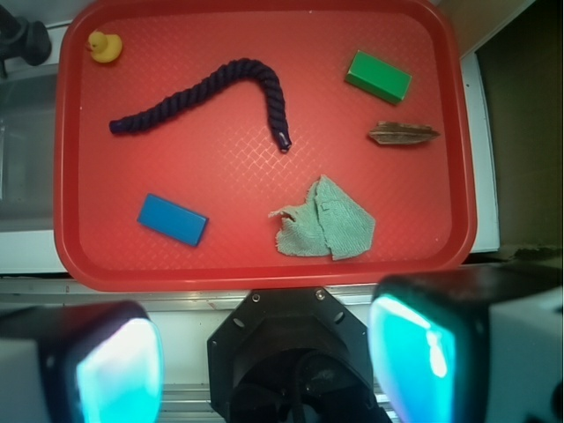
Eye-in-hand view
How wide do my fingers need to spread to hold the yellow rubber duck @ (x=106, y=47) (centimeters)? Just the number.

3.1

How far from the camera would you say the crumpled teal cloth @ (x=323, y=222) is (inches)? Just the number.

10.9

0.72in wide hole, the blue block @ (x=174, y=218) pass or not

No

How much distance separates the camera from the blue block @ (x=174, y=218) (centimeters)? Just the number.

27.1

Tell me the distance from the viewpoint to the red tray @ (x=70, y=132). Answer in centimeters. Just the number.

27.7

